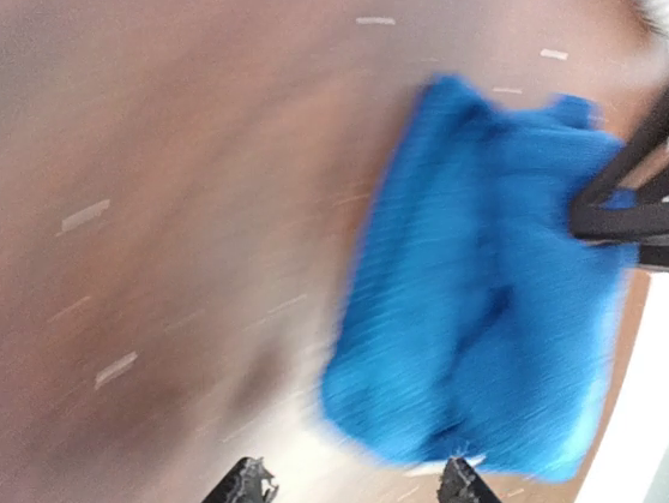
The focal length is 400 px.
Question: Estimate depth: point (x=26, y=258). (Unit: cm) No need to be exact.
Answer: Roughly 10 cm from the viewpoint.

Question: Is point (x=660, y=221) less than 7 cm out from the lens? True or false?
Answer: False

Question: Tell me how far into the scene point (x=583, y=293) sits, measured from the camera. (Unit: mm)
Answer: Point (x=583, y=293) sits about 117 mm away.

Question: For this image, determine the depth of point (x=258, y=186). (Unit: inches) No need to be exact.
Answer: The camera is 5 in from point (x=258, y=186).

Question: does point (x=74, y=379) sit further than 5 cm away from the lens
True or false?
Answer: True

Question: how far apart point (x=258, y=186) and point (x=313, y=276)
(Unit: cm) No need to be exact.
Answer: It comes to 4 cm.

